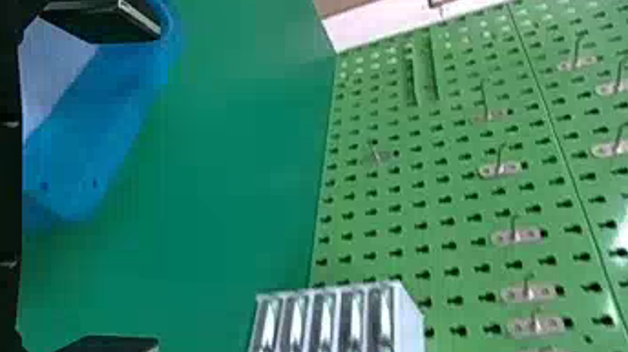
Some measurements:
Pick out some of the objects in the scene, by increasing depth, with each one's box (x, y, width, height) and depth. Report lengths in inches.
- metal pegboard hook: [559, 31, 40, 40]; 33.1 in
- metal pegboard hook: [473, 78, 36, 46]; 33.2 in
- metal pegboard hook: [367, 139, 27, 25]; 34.7 in

